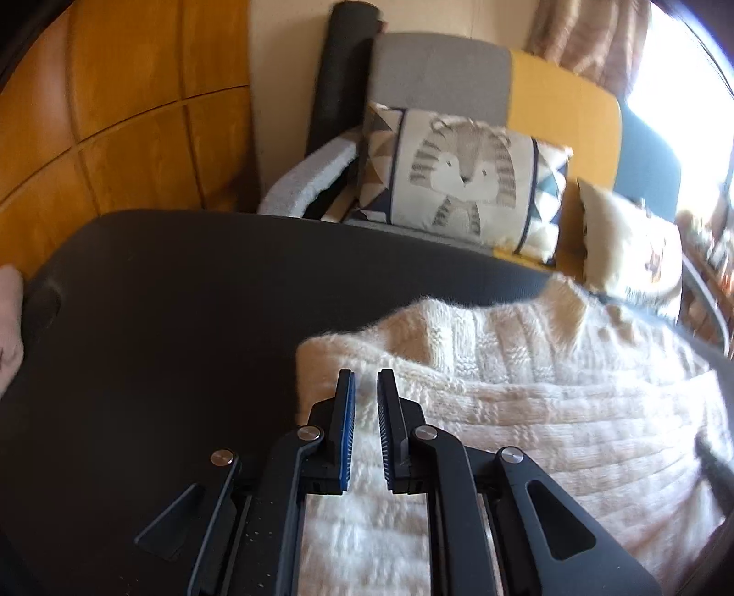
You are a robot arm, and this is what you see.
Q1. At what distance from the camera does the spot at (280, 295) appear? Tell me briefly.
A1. The spot at (280, 295) is at a depth of 22.3 centimetres.

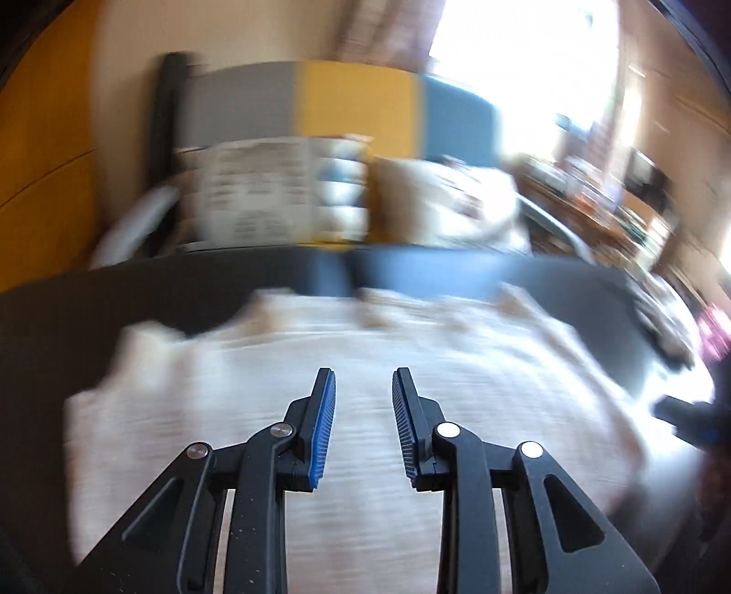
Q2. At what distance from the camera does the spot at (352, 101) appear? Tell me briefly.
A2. The spot at (352, 101) is at a depth of 69.2 centimetres.

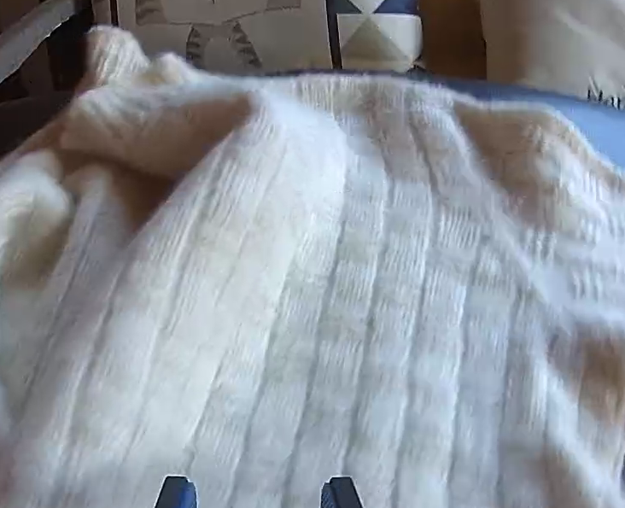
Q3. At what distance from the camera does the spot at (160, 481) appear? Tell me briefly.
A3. The spot at (160, 481) is at a depth of 13.1 centimetres.

